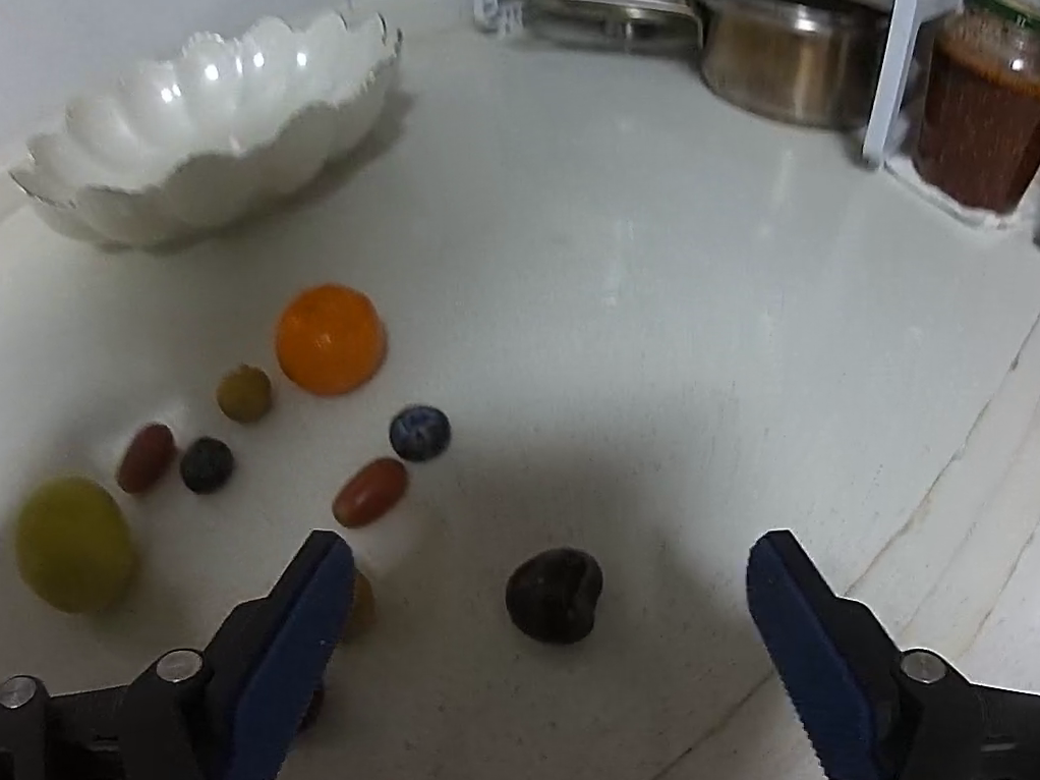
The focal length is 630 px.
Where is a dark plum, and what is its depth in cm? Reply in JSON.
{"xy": [555, 595], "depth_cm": 16.9}
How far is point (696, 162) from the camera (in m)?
0.377
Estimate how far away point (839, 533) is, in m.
0.200
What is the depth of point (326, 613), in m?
0.094
